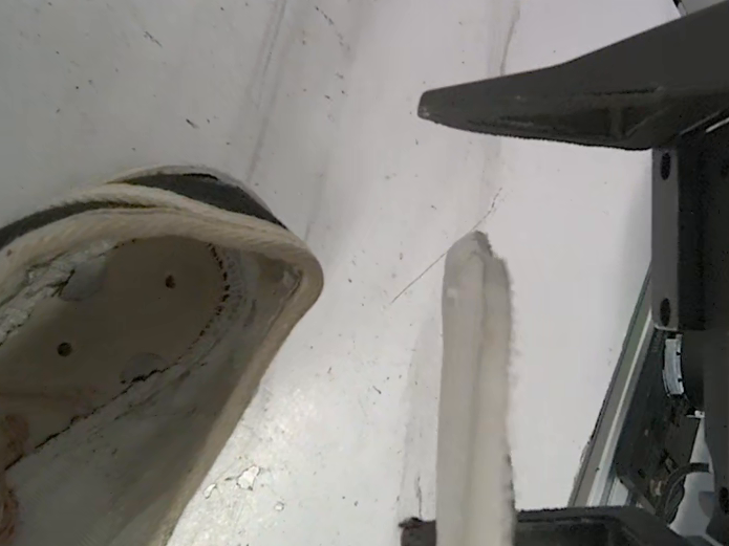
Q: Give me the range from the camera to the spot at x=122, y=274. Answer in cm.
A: It's 23.2 cm away.
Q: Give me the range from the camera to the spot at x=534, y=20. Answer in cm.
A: It's 41.0 cm away.
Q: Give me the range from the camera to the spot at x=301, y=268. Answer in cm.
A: It's 20.8 cm away.
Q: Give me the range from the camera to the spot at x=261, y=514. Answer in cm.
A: It's 28.7 cm away.
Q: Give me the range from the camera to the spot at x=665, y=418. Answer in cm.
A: It's 46.0 cm away.
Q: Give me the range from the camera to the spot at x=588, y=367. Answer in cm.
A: It's 43.2 cm away.
